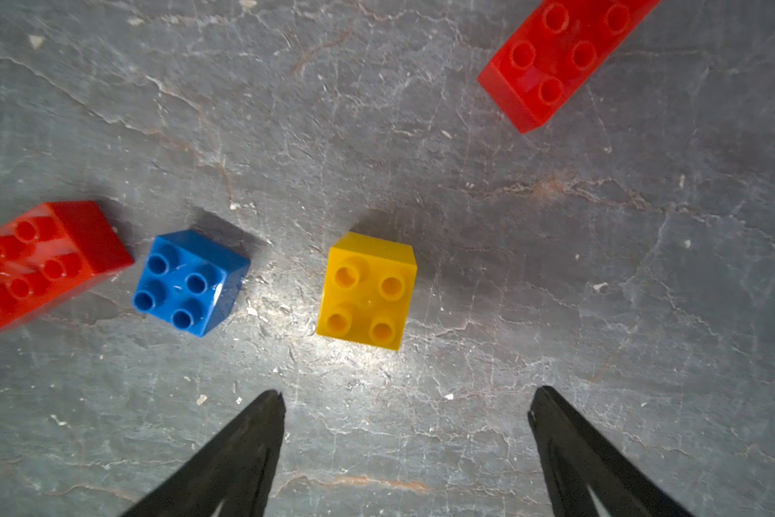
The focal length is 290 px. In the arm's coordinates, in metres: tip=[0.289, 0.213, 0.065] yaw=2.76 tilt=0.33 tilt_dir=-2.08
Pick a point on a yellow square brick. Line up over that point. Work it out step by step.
Yellow square brick: pixel (371, 266)
Where the gripper would land: (404, 340)
Gap right in the picture ≈ -0.014 m
Gap up in the picture ≈ 0.042 m
Picture right, in the arm's axes = (cos(yaw), sin(yaw)) = (cos(2.76), sin(2.76)) = (-0.928, 0.372)
Picture up, in the arm's axes = (-sin(yaw), cos(yaw)) = (-0.372, -0.928)
Move = gap right * picture right + gap up * picture up = -0.014 * (-0.928, 0.372) + 0.042 * (-0.372, -0.928) = (-0.003, -0.044) m
New position = tip + move = (0.289, 0.213) + (-0.003, -0.044) = (0.286, 0.169) m
Length of the move = sqrt((-0.003)^2 + (-0.044)^2) = 0.044 m
Lined up before the move (within 0.02 m)? 0.044 >= 0.02, so no
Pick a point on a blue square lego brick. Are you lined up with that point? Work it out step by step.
Blue square lego brick: pixel (187, 289)
Where the gripper would land: (404, 340)
Gap right in the picture ≈ -0.089 m
Gap up in the picture ≈ 0.032 m
Picture right, in the arm's axes = (cos(yaw), sin(yaw)) = (cos(2.76), sin(2.76)) = (-0.928, 0.372)
Picture up, in the arm's axes = (-sin(yaw), cos(yaw)) = (-0.372, -0.928)
Move = gap right * picture right + gap up * picture up = -0.089 * (-0.928, 0.372) + 0.032 * (-0.372, -0.928) = (0.071, -0.063) m
New position = tip + move = (0.289, 0.213) + (0.071, -0.063) = (0.360, 0.150) m
Length of the move = sqrt(0.071^2 + (-0.063)^2) = 0.095 m
Lined up (within 0.02 m)? 0.095 >= 0.02, so no
